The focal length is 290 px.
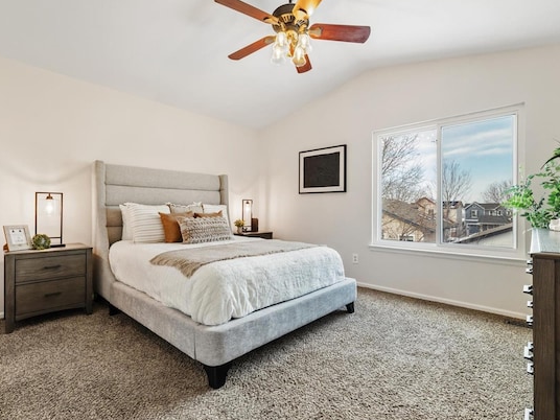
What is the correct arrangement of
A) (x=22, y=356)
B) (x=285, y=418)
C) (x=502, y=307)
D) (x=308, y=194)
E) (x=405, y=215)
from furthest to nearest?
(x=308, y=194) → (x=405, y=215) → (x=502, y=307) → (x=22, y=356) → (x=285, y=418)

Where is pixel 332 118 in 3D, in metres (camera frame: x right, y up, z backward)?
(0.77, 1.34, -4.30)

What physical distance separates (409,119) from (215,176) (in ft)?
9.15

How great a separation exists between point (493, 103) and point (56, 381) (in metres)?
4.40

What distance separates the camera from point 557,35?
260 centimetres

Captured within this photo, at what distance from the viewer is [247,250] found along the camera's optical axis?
8.27 ft

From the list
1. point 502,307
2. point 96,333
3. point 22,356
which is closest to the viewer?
point 22,356

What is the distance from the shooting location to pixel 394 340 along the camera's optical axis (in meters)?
2.41

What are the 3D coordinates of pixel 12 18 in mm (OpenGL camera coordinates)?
(-2206, 1575, -2389)

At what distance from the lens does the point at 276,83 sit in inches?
153

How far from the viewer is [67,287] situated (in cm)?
279

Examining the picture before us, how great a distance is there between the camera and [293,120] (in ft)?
15.7

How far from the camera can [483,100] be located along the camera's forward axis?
10.2ft

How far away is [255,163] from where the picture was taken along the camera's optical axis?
5.23m

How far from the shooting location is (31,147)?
296 cm

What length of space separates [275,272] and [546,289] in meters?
1.59

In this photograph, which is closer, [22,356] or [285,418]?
[285,418]

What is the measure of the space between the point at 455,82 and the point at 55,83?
14.3ft

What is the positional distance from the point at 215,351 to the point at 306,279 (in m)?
1.02

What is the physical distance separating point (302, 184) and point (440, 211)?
78.2 inches

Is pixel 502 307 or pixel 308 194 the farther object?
pixel 308 194

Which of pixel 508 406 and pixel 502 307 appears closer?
pixel 508 406

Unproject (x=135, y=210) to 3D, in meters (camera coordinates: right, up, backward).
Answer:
(-1.60, -0.01, -3.18)
